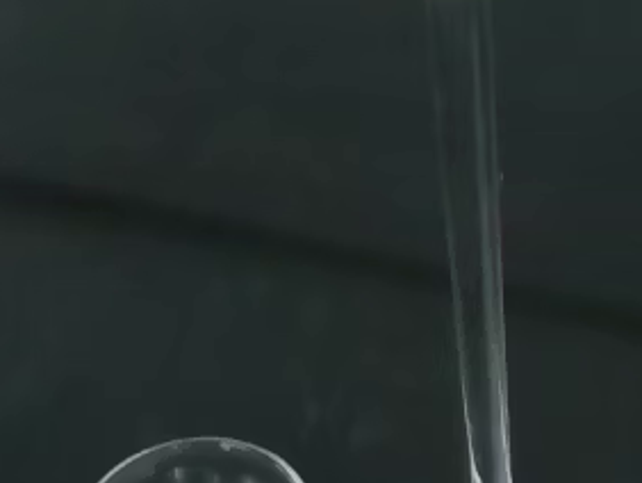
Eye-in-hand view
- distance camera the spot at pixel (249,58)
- 68.5cm
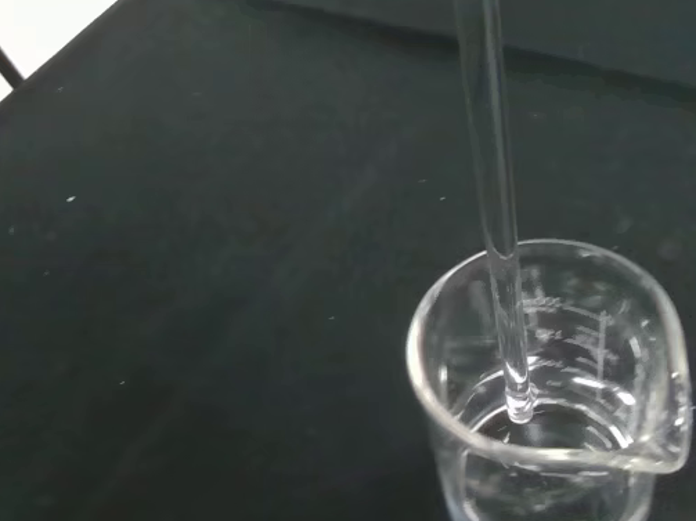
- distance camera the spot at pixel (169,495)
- 31.7cm
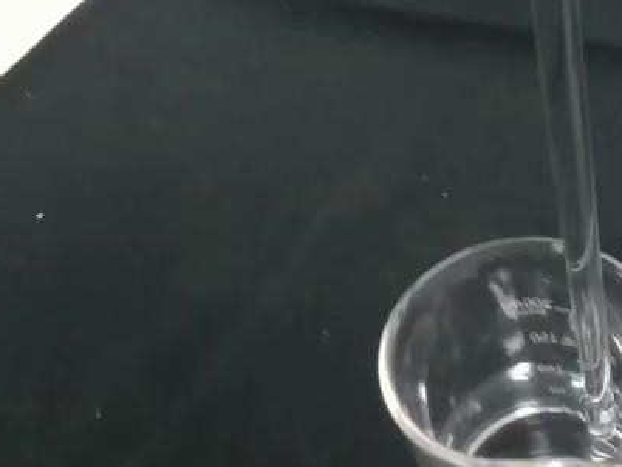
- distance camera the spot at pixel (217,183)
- 43.4cm
